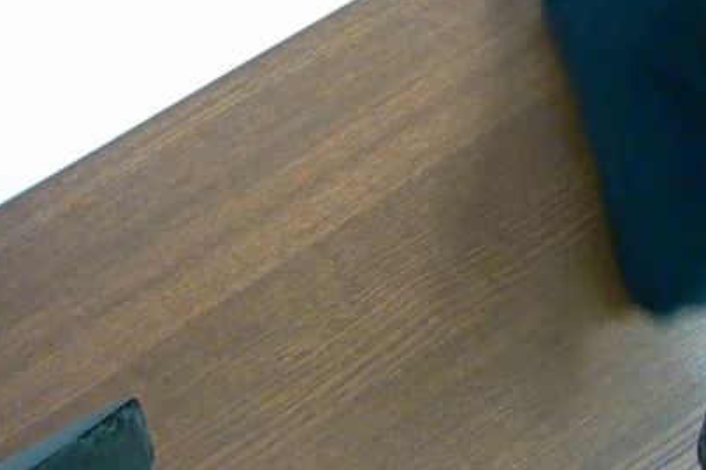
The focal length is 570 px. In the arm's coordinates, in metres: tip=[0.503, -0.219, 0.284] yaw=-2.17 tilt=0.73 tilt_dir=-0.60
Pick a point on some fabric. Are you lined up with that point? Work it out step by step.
Fabric: pixel (687, 21)
Going straight down, the gripper lands at: (427, 396)
Error right in the image ≈ 0.184 m
Error up in the image ≈ 0.259 m
Image right, in the arm's axes = (cos(yaw), sin(yaw)) = (cos(-2.17), sin(-2.17)) = (-0.564, -0.826)
Image up, in the arm's axes = (-sin(yaw), cos(yaw)) = (0.826, -0.564)
Move = error right × image right + error up × image up = 0.184 × (-0.564, -0.826) + 0.259 × (0.826, -0.564) = (0.110, -0.298) m
New position = tip + move = (0.503, -0.219) + (0.110, -0.298) = (0.613, -0.517) m
Distance to move = √(0.110² + (-0.298)²) = 0.318 m
Lined up (within 0.02 m)? 0.318 ≥ 0.02, so no
